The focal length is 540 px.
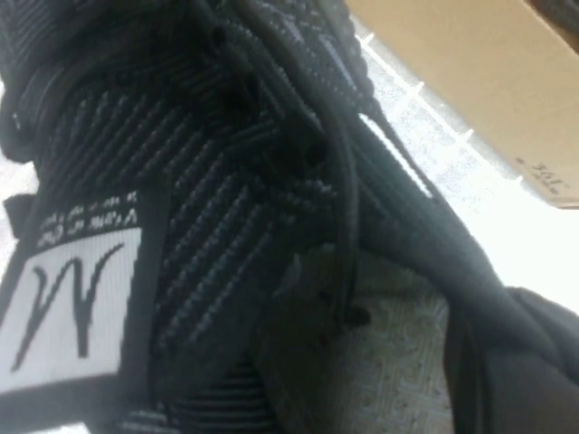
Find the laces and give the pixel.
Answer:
(335, 154)

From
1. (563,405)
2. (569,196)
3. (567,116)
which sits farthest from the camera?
(569,196)

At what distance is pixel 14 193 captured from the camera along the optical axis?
0.340 meters

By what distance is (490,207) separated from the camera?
0.386m

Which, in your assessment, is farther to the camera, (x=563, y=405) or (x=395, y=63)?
(x=395, y=63)

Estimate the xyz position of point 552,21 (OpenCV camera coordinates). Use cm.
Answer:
(19.3, -14.5, 39.1)

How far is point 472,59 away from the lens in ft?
1.047

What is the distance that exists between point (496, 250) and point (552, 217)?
5.0 centimetres

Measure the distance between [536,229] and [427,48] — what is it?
152 mm

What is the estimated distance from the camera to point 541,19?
25.9 centimetres

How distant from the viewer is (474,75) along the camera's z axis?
33.1 centimetres

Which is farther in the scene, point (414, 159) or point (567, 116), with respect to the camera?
point (414, 159)

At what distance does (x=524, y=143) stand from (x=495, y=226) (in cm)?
6.4

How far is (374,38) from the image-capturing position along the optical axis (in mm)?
382

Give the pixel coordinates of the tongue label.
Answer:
[77, 308]

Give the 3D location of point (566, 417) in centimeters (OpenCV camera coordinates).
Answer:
(3.5, 2.4, 6.8)

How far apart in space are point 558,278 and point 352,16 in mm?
235

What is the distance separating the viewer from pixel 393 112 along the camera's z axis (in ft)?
1.250

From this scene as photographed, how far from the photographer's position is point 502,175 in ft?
1.276
